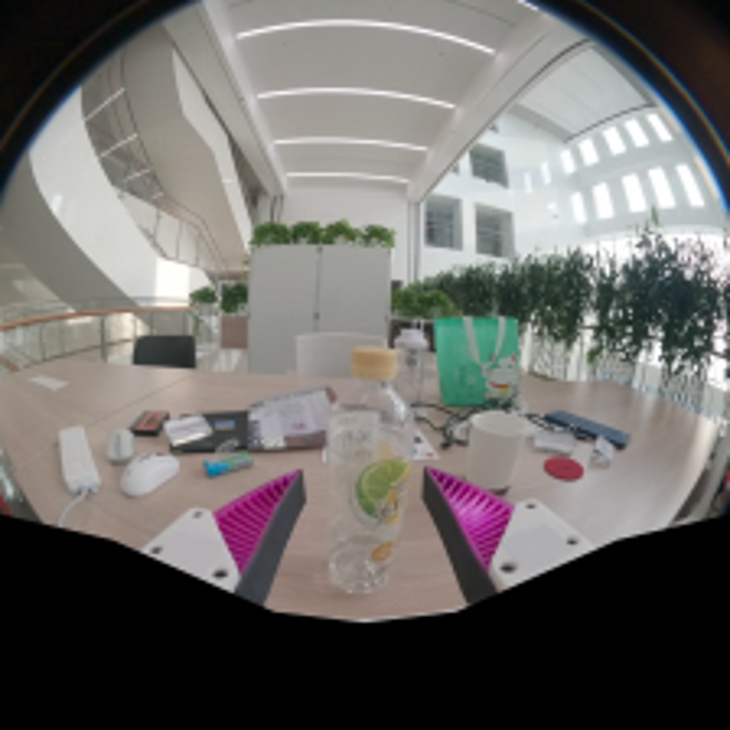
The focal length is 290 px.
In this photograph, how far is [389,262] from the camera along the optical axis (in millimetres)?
3061

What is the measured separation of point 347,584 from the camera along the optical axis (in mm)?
201

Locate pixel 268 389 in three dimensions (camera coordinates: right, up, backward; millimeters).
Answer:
(-312, -85, -887)

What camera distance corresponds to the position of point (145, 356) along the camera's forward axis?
4.324 feet

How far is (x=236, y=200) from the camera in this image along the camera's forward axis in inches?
227.64

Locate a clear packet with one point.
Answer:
(291, 422)

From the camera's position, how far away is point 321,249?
2.98 metres

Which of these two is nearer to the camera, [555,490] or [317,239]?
[555,490]

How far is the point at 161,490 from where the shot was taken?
30.3 centimetres

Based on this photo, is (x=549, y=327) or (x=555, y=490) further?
(x=549, y=327)

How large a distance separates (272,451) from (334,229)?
10.258 feet

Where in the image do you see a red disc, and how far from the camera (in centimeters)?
(562, 467), 40.8 centimeters

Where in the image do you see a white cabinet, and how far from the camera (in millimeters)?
[321, 311], 3073 millimeters

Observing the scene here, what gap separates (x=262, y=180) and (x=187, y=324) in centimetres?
531.5

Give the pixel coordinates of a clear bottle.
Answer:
[369, 474]

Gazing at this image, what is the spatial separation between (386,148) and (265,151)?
10.687 feet

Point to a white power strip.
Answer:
[79, 461]

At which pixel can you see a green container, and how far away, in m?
(480, 360), 0.751 m

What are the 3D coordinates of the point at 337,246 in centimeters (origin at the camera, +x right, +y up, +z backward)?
(-31.1, 130.8, -299.2)

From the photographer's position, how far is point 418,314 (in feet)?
10.54

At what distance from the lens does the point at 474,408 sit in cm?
75.7

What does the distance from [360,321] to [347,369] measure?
6.554ft

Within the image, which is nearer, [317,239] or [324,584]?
[324,584]
